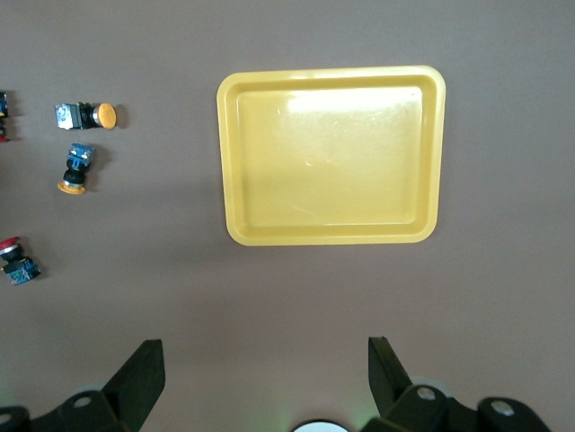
Query: left/right + up/down from the gripper's centerline to the yellow tray @ 229,153
Use inches. Roughly is fine. Tell me briefly.
Result: About 3 inches to the left and 4 inches up.
Query: Need depth of the yellow tray @ 229,153 from the camera. Use inches. Roughly is fine. Answer in a sentence.
Result: It's 21 inches away.
